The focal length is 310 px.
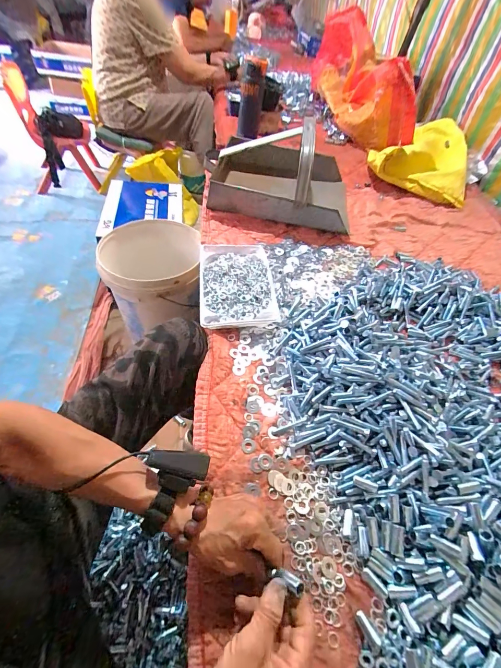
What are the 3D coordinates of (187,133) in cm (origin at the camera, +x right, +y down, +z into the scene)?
(-26.5, -83.6, 127.7)

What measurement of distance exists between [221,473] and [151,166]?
1.298m

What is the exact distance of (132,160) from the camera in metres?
1.343

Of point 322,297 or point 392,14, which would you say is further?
point 392,14

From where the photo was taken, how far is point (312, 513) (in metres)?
0.421

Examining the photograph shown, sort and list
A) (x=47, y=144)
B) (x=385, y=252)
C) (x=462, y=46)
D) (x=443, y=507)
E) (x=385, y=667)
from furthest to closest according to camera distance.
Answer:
1. (x=47, y=144)
2. (x=462, y=46)
3. (x=385, y=252)
4. (x=443, y=507)
5. (x=385, y=667)

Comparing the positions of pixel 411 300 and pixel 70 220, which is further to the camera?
pixel 70 220

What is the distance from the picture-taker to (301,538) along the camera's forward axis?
15.87 inches

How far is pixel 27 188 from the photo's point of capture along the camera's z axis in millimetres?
1362

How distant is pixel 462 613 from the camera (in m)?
0.343

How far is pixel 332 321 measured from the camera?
569 mm

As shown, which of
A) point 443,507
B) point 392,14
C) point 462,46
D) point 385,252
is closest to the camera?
point 443,507

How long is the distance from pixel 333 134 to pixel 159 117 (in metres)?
0.719

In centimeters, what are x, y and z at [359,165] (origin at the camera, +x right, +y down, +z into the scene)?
(36.9, -56.8, 103.1)

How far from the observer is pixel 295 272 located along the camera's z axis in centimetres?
68.0

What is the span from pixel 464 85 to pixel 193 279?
47.33 inches

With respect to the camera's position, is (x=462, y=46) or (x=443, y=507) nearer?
(x=443, y=507)

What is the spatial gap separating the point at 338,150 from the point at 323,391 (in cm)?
95.3

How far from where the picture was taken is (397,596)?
1.182 feet

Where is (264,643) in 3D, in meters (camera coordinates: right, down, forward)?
(0.013, 0.290, 0.287)

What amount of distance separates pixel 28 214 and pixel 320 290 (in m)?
1.367

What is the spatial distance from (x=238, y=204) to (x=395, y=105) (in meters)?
0.617

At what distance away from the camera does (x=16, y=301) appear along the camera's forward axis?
124.0cm
